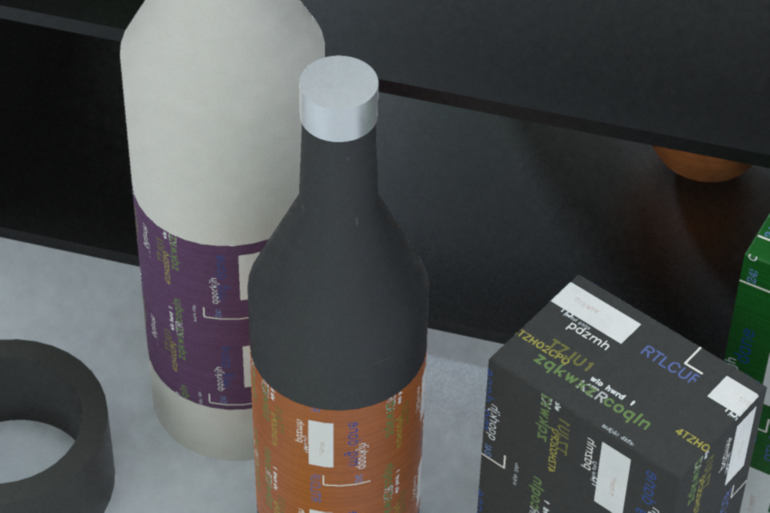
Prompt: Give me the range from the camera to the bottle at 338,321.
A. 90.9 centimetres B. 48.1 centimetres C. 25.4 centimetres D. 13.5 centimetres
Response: A.

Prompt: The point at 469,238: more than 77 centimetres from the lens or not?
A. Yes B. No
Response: A.

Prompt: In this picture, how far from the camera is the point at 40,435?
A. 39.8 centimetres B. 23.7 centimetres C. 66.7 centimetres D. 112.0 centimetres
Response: D.

